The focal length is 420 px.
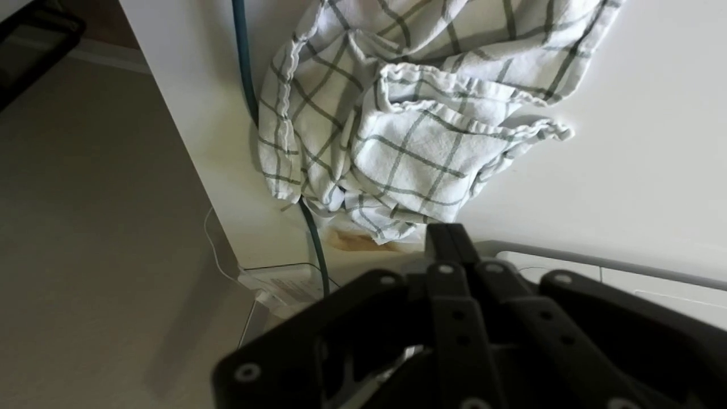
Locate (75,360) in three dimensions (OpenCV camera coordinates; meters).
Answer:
(-0.589, 0.313, 0.845)

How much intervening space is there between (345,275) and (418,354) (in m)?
0.53

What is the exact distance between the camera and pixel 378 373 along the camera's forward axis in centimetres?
11.7

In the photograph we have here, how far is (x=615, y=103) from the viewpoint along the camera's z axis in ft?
0.97

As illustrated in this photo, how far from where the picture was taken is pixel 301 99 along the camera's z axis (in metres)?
0.34

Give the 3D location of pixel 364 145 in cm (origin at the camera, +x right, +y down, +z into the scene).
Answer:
(-0.2, -4.7, 32.6)

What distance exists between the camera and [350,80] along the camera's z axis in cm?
32.0

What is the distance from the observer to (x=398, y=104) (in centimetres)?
28.7

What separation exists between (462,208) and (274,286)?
381 millimetres

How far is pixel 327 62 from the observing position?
31.7cm

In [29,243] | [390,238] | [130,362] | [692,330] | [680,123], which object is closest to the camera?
[692,330]

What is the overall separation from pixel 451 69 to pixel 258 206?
340 mm

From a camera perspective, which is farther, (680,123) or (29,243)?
(29,243)

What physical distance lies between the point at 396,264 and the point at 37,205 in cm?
104.3

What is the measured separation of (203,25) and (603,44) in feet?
0.98

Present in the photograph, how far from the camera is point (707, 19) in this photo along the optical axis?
240mm

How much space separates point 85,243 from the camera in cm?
101.4

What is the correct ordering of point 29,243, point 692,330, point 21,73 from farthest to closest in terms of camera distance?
point 21,73 > point 29,243 > point 692,330

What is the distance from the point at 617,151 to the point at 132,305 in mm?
954

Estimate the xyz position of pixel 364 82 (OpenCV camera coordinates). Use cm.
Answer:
(-0.2, -9.3, 31.3)

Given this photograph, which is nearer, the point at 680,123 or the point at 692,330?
the point at 692,330

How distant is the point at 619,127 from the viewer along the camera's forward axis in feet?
1.02

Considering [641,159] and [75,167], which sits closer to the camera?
[641,159]
